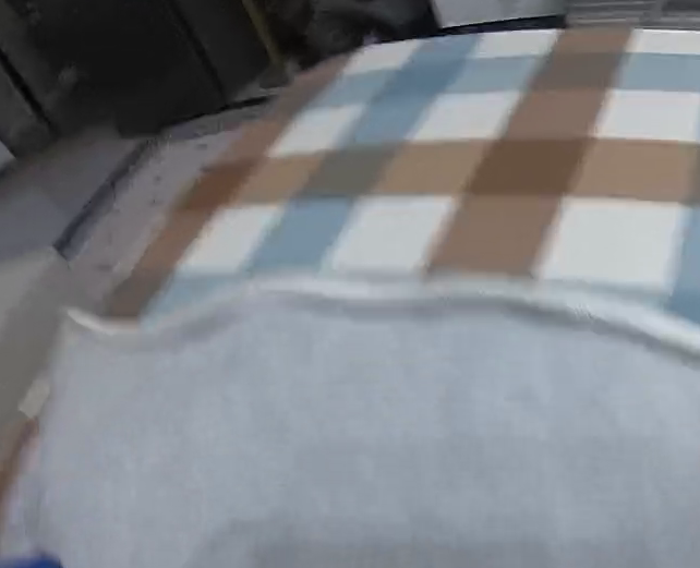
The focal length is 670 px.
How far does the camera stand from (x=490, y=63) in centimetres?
49.8

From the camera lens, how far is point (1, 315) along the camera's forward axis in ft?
1.417

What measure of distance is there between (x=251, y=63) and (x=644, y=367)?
72.62 inches

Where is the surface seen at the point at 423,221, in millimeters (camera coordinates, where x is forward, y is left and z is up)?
(363, -38, 34)

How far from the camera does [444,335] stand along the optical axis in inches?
10.81

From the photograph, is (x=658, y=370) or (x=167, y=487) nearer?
(x=658, y=370)

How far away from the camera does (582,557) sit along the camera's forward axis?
0.183 meters

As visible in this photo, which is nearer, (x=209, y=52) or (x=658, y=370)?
(x=658, y=370)

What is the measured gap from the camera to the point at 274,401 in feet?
0.918

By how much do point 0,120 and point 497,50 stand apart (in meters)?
2.390

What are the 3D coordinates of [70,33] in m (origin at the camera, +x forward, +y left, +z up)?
(1.826, 0.856, 0.799)

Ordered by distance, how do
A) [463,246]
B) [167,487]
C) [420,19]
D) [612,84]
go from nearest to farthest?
1. [167,487]
2. [463,246]
3. [612,84]
4. [420,19]

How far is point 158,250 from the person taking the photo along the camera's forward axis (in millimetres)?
473

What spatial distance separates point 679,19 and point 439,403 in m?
1.027

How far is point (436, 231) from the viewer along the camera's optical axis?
35.1cm

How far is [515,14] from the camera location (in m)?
1.381

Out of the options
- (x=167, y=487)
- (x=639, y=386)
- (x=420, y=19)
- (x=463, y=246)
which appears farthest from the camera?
(x=420, y=19)

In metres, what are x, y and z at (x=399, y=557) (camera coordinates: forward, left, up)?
(0.208, -0.015, -0.089)

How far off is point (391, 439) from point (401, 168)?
21.9 centimetres

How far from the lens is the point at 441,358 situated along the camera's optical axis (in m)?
0.266

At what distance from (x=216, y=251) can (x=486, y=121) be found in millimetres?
190

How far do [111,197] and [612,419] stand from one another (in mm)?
1792

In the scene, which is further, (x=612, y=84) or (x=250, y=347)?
(x=612, y=84)
